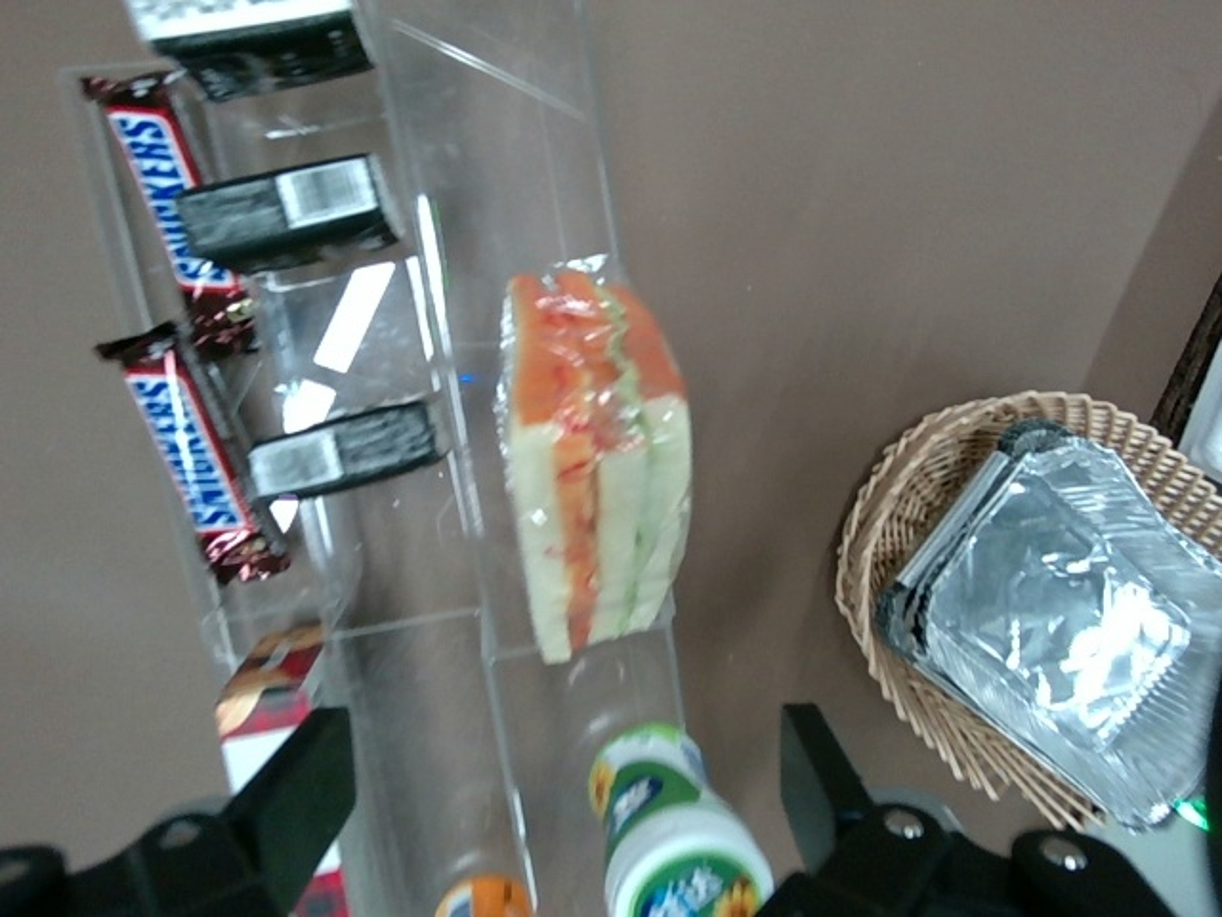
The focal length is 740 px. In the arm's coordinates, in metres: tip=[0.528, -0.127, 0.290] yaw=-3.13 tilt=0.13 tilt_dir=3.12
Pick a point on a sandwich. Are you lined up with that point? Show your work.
Sandwich: pixel (594, 463)
Where the gripper would land: (556, 584)
Error right in the image: about 0.010 m
Error up in the image: about 0.046 m
Image right, in the arm's axes = (cos(yaw), sin(yaw)) = (cos(-3.13), sin(-3.13)) = (-1.000, -0.012)
Image up, in the arm's axes = (-sin(yaw), cos(yaw)) = (0.012, -1.000)
Move = error right * image right + error up * image up = 0.010 * (-1.000, -0.012) + 0.046 * (0.012, -1.000) = (-0.009, -0.046) m
Target = tip + move = (0.528, -0.127) + (-0.009, -0.046) = (0.519, -0.173) m
Distance to move = sqrt((-0.009)^2 + (-0.046)^2) = 0.047 m
Lined up (within 0.02 m)? 0.047 >= 0.02, so no
